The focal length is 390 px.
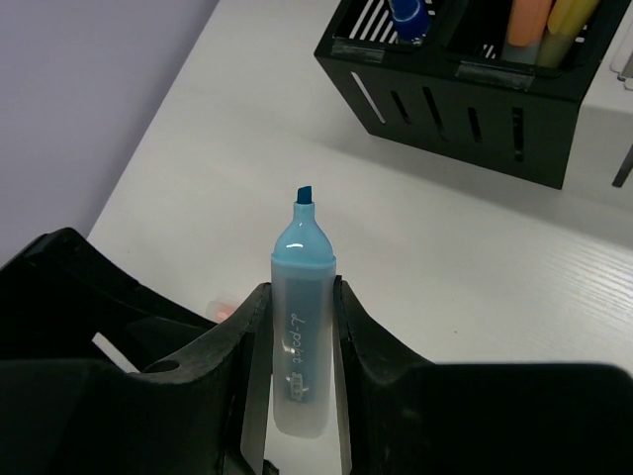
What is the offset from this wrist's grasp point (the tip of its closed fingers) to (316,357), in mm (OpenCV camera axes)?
(4, 23, -7)

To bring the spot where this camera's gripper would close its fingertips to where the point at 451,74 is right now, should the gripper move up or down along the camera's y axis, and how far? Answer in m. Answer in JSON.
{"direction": "up", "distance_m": 0.123}

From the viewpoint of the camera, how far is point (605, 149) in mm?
232

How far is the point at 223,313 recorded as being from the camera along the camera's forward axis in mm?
431

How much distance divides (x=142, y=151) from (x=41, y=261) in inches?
18.31

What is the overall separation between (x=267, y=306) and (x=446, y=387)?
9.1cm

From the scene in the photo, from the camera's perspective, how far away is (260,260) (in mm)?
430

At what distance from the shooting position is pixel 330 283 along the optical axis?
0.14m

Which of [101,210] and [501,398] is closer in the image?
[501,398]

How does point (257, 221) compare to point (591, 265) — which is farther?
point (257, 221)

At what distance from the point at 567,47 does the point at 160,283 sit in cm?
47.0

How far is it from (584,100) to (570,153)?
58 millimetres

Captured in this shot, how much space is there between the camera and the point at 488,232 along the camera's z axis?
33.0 centimetres

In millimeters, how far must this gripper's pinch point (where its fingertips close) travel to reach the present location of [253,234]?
305

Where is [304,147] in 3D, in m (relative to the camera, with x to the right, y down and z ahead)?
(-0.016, -0.105, 0.446)

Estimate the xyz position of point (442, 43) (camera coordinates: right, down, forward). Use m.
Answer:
(0.081, -0.128, 0.252)

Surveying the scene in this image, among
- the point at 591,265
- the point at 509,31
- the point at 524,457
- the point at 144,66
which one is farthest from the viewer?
the point at 144,66

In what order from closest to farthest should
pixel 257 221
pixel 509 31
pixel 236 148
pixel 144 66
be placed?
pixel 509 31
pixel 257 221
pixel 236 148
pixel 144 66

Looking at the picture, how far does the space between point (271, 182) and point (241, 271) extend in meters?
0.11

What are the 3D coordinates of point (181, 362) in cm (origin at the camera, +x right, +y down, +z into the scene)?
(-2.7, 2.4, 7.7)

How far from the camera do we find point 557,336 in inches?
11.30

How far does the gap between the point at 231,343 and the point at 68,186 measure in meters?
0.61

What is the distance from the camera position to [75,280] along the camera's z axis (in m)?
0.17

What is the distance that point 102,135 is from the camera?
1.896 feet

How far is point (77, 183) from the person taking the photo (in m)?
0.58

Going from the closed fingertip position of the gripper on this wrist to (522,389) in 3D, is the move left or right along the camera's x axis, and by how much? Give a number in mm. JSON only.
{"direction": "right", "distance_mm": 23}

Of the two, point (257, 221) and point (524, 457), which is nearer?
point (524, 457)
